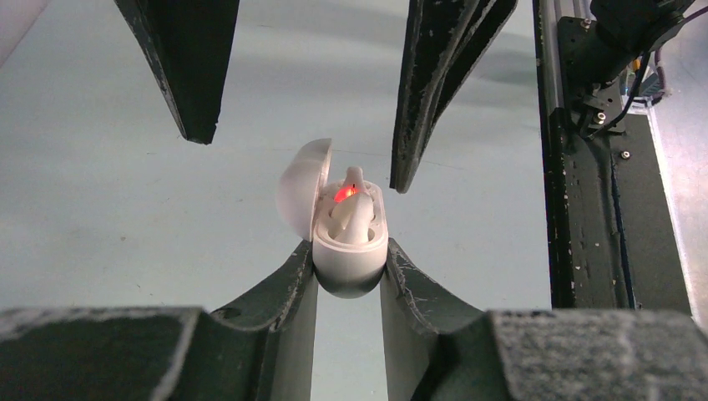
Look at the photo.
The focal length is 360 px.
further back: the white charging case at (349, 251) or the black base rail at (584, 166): the black base rail
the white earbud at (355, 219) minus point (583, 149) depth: -33.0 centimetres
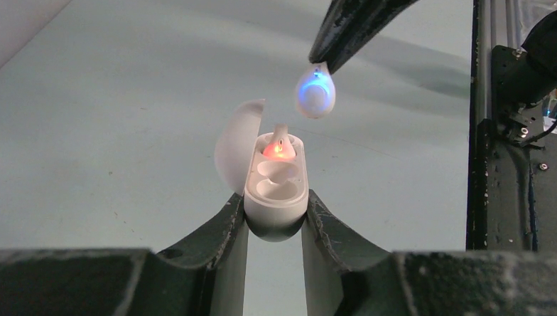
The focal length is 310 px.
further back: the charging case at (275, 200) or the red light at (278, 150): the red light
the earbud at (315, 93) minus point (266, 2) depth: -45.3 centimetres
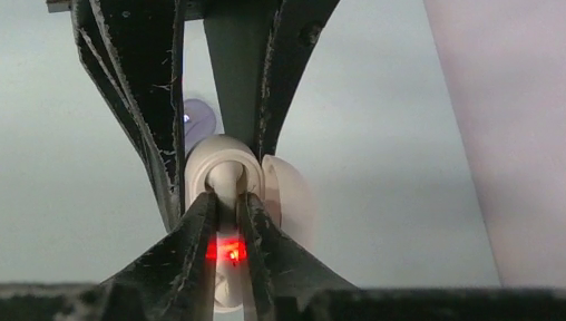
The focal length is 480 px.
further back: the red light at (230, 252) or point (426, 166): point (426, 166)
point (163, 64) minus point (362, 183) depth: -45.2 centimetres
